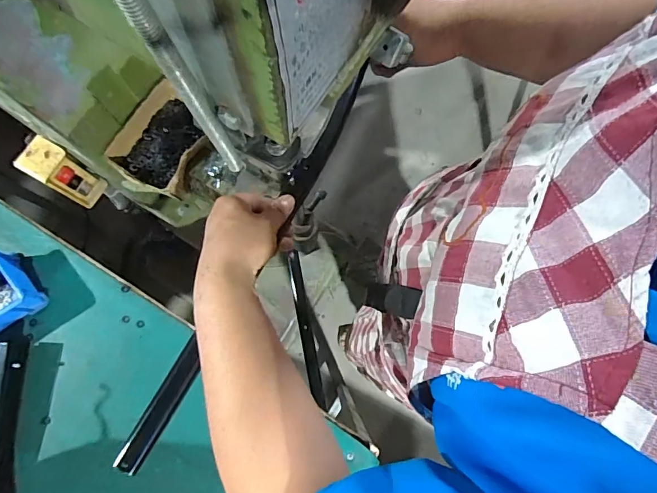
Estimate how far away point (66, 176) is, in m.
0.544
